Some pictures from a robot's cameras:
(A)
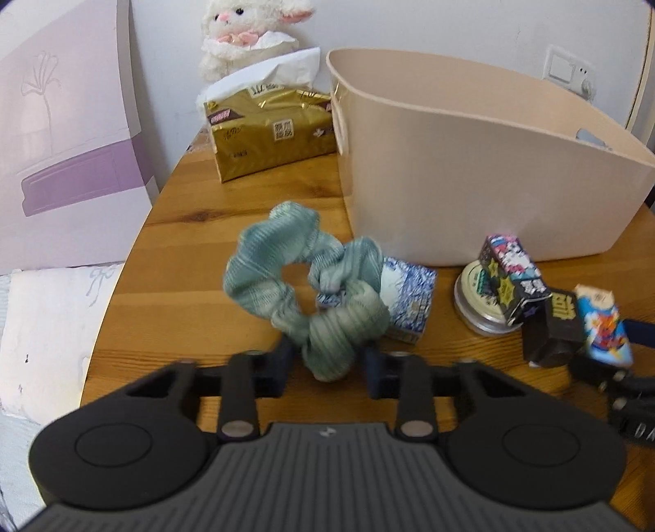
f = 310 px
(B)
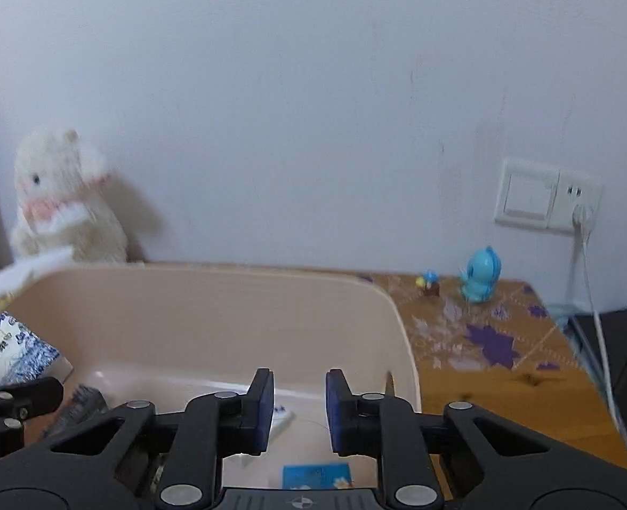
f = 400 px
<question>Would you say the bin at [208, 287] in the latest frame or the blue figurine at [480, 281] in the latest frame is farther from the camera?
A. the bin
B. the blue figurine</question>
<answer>B. the blue figurine</answer>
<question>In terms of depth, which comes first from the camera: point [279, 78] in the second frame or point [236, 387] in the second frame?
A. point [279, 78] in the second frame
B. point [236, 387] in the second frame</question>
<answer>B. point [236, 387] in the second frame</answer>
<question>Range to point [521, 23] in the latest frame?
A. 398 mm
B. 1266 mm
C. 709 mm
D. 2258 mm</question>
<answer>A. 398 mm</answer>
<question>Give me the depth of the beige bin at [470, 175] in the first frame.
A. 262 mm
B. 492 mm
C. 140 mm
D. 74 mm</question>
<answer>C. 140 mm</answer>
